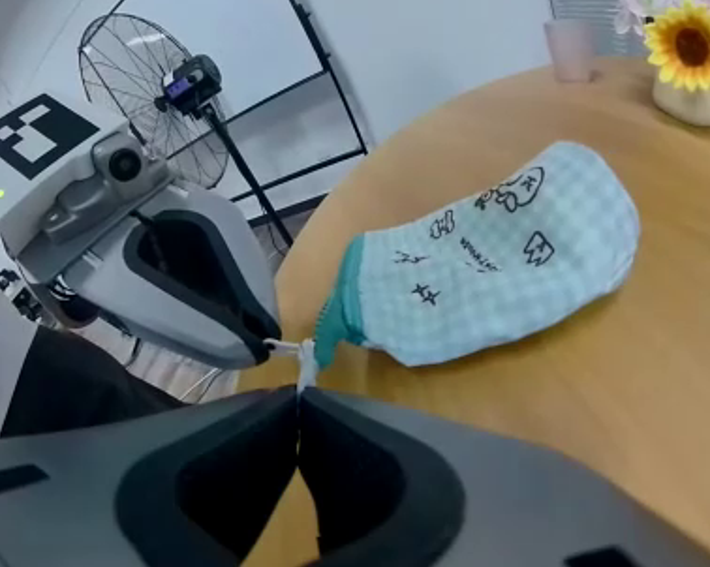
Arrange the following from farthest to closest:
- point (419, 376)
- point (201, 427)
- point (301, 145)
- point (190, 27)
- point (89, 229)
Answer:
point (301, 145), point (190, 27), point (419, 376), point (89, 229), point (201, 427)

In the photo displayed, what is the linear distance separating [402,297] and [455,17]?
1667 mm

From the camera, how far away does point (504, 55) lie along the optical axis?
117.6 centimetres

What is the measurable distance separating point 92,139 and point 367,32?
5.373 feet

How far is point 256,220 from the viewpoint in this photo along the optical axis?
2134 millimetres

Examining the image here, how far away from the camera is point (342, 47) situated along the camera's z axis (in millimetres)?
1235

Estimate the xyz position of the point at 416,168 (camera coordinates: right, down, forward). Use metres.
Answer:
(0.080, -0.144, 0.343)

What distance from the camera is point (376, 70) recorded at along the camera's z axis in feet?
4.321

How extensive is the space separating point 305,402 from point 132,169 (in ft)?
0.483

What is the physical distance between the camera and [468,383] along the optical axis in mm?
153

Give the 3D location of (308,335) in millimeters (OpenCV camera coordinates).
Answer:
(-36, 42, 225)

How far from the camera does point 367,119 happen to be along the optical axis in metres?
1.526

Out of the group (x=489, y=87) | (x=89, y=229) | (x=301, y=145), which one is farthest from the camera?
(x=301, y=145)

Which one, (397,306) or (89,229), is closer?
(89,229)

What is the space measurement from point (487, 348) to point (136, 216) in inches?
8.36

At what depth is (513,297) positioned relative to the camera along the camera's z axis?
0.485ft

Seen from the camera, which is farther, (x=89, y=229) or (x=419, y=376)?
(x=419, y=376)

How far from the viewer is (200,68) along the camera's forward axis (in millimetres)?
716

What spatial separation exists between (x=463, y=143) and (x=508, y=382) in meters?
0.309

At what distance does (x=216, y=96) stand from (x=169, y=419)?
1687 millimetres

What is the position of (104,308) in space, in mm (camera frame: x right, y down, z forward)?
(-107, 14, 95)

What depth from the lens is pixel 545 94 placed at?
360 mm

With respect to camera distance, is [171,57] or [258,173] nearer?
[171,57]
